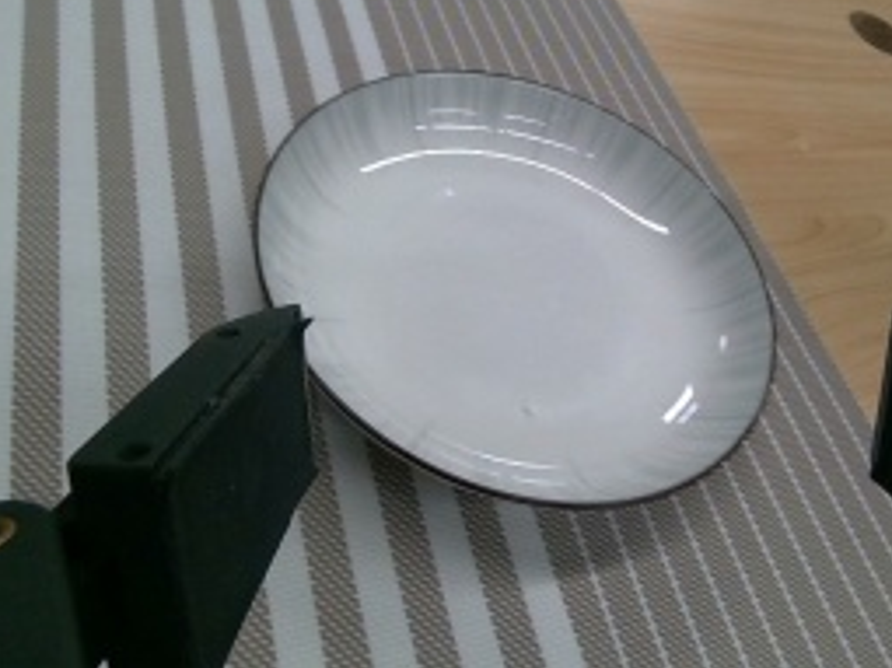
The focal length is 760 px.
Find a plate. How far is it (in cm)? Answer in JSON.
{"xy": [508, 260], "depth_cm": 28.6}
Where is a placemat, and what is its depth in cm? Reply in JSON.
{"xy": [746, 599], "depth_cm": 23.8}
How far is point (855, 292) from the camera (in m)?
0.347
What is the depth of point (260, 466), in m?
0.078
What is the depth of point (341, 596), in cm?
20.0
